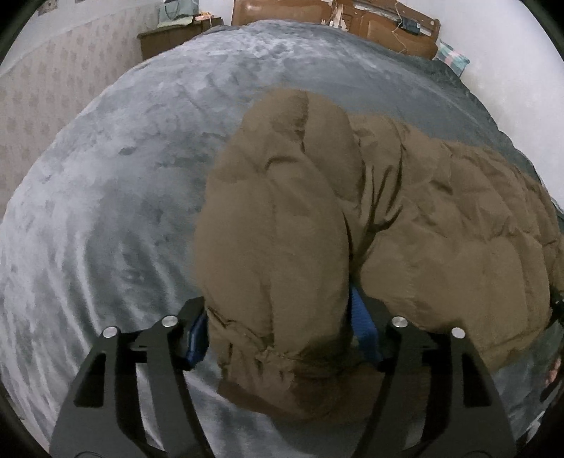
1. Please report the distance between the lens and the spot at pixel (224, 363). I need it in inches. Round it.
3 inches
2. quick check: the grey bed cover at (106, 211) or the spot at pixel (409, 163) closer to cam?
the spot at pixel (409, 163)
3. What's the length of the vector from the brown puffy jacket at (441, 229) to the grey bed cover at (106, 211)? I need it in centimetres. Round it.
29 centimetres
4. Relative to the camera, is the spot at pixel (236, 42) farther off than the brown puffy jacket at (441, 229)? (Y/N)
Y
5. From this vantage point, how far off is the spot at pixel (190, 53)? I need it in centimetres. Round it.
54 centimetres
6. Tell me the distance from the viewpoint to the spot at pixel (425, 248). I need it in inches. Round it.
4 inches
